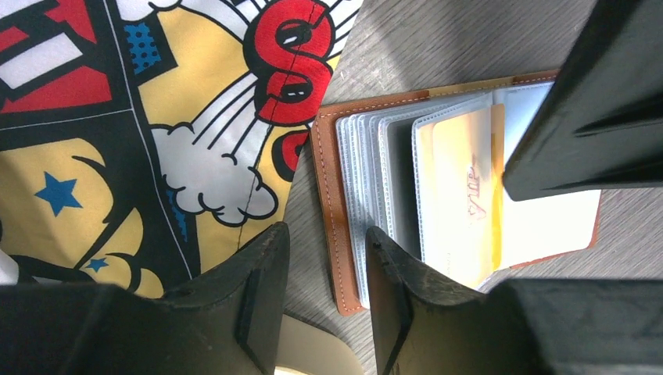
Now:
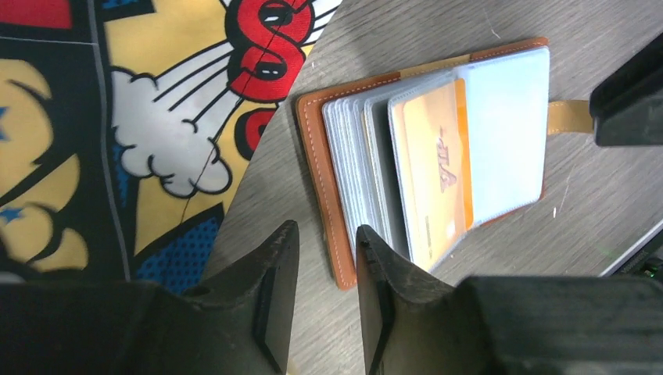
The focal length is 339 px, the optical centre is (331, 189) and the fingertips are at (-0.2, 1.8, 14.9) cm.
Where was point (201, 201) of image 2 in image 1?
[253, 226]
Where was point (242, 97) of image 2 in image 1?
[272, 123]
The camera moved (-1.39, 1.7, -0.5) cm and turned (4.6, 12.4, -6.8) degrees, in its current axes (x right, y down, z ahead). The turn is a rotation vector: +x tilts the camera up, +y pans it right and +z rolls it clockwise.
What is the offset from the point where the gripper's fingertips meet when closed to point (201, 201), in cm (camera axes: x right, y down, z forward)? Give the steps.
Same point in image 1: (253, 226)
Lens distortion: small
Without the rotation = (253, 226) rotated by (-4.6, -12.4, 6.8) degrees = (163, 243)
Shift in y = 243 − 201 = 42 px
Pixels from centre = 243 − 189 = 54 px
Depth = (focal length × move down − pixels from centre × move ahead) / shift = (339 × 1.7 − 54 × (-0.5)) / 42 = (576.3 − (-27)) / 42 = 603.3 / 42 = 14.4 cm
Right of the camera = (x − centre x) × depth / focal length = (201 − 331) × 14.4 / 339 = -5.5 cm
Down from the camera = (y − centre y) × depth / focal length = (201 − 189) × 14.4 / 339 = 0.5 cm
Offset = (right, down, depth) − fingertips = (-5.5, 0.5, 14.4) − (-0.2, 1.8, 14.9) = (-5.3, -1.3, -0.5) cm
Between the fingers? no
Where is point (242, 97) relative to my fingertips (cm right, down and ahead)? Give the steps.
Same point in image 1: (272, 123)
Lens distortion: small
Without the rotation = (272, 123) rotated by (-4.6, -12.4, 6.8) degrees = (201, 136)
Shift in x = 201 − 242 = -41 px
Pixels from centre = 201 − 331 = -130 px
Depth = (focal length × move right − pixels from centre × move ahead) / shift = (339 × (-1.39) − (-130) × (-0.5)) / (-41) = (-471.21 − 65) / (-41) = -536.21 / (-41) = 13.1 cm
Right of the camera = (x − centre x) × depth / focal length = (242 − 331) × 13.1 / 339 = -3.4 cm
Down from the camera = (y − centre y) × depth / focal length = (97 − 189) × 13.1 / 339 = -3.6 cm
Offset = (right, down, depth) − fingertips = (-3.4, -3.6, 13.1) − (-0.2, 1.8, 14.9) = (-3.2, -5.4, -1.8) cm
Between the fingers? no
